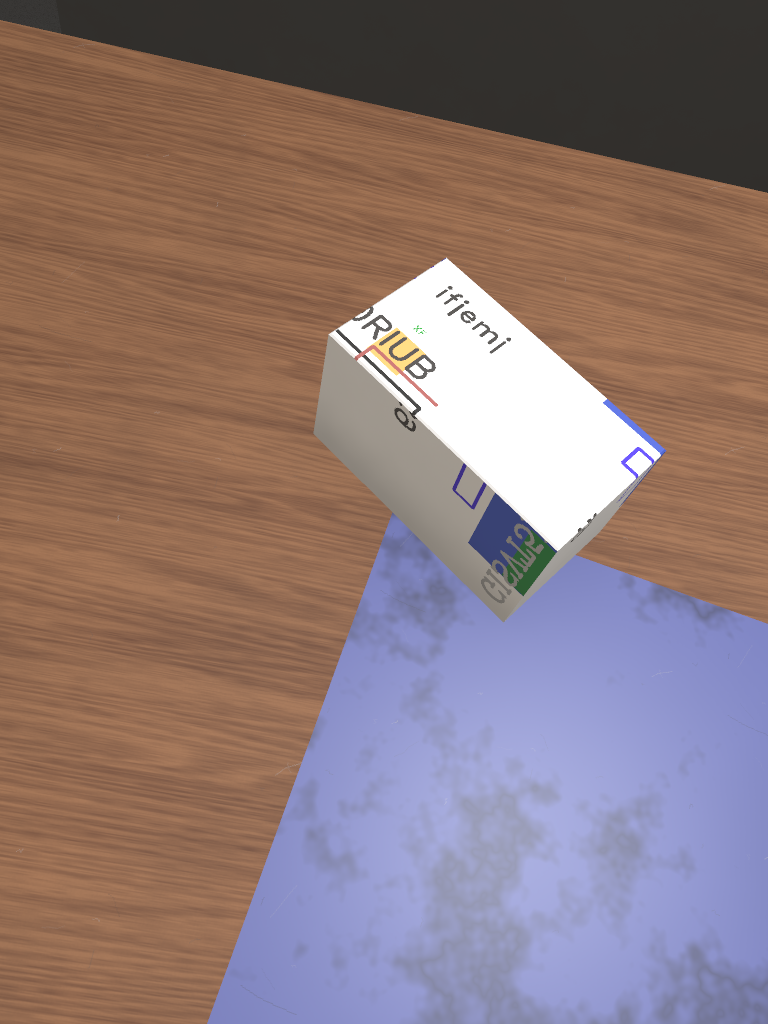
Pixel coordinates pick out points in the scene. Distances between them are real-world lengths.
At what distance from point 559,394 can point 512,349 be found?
27mm

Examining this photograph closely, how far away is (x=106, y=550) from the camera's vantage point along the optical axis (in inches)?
14.64

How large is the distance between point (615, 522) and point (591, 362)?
0.092 m

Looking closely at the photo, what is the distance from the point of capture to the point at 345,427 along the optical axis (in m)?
0.385

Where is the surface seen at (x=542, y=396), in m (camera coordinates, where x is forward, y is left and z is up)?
(0.350, -0.062, 0.045)

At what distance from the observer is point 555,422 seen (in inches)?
13.58

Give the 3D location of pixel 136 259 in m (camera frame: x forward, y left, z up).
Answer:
(0.445, 0.123, 0.126)

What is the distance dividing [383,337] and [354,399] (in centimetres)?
2.9

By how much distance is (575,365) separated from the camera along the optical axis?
1.498 feet

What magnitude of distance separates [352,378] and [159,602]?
0.394 ft

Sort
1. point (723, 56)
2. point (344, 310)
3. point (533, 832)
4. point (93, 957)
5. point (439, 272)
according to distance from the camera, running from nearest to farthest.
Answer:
1. point (93, 957)
2. point (533, 832)
3. point (439, 272)
4. point (344, 310)
5. point (723, 56)

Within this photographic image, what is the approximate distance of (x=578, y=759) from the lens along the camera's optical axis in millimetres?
361

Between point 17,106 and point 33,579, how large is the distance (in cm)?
27.9

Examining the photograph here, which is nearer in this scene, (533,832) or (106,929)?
(106,929)

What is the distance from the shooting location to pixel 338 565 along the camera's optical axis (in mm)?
385

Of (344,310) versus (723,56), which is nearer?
(344,310)

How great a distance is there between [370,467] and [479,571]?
0.066 m

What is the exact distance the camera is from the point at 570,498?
0.330m

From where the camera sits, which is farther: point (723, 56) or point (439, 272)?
point (723, 56)

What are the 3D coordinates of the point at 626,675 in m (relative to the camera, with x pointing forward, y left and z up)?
(0.381, -0.103, -0.070)

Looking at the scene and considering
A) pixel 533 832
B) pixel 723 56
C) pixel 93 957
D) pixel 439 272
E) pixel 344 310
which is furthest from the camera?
pixel 723 56

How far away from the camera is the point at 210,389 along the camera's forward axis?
41.6 cm

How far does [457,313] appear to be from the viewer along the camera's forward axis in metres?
0.363
